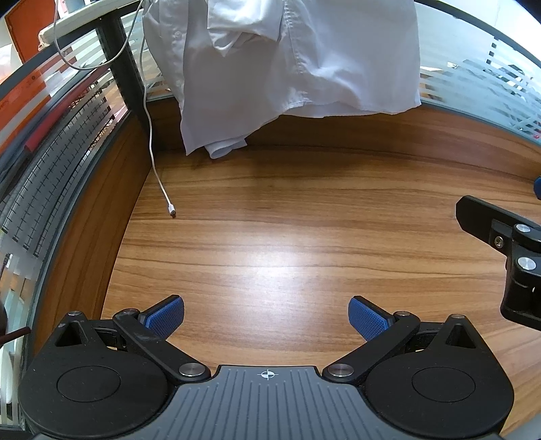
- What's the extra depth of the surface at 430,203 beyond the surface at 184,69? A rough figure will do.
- 3 inches
